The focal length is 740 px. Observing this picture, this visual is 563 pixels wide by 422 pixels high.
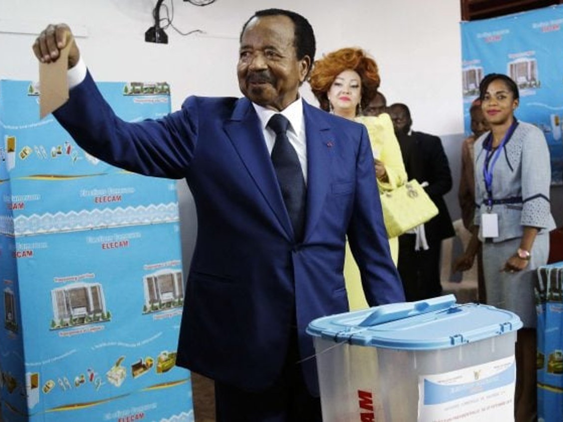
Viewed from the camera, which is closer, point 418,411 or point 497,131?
point 418,411

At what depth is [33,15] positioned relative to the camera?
441 centimetres

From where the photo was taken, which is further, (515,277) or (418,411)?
(515,277)

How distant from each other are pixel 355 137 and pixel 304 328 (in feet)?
1.62

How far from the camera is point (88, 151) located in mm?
1498

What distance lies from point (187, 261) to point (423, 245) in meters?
1.58

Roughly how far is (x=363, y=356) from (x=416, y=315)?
0.17 m

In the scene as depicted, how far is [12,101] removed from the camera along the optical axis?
10.3 feet

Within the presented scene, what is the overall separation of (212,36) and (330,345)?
162 inches

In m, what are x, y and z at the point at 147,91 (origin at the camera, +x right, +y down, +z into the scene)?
(-0.63, -0.56, 3.46)

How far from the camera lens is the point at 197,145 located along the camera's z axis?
1675 millimetres

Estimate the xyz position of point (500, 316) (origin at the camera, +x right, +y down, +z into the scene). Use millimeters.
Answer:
(401, 194, 1364)

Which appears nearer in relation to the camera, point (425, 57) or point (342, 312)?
point (342, 312)

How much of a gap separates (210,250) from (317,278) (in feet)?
0.82

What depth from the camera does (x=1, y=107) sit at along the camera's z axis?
315 centimetres

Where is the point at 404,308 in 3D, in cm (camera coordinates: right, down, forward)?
(23, 18, 141)

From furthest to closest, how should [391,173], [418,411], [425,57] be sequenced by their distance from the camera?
[425,57]
[391,173]
[418,411]

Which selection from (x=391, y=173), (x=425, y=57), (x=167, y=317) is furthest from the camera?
(x=425, y=57)

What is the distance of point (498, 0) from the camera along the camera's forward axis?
593 centimetres

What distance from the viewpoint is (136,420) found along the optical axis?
3490 millimetres

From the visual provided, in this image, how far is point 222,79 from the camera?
5.22 metres

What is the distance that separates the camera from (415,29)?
237 inches

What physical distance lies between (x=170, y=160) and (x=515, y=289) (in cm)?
230
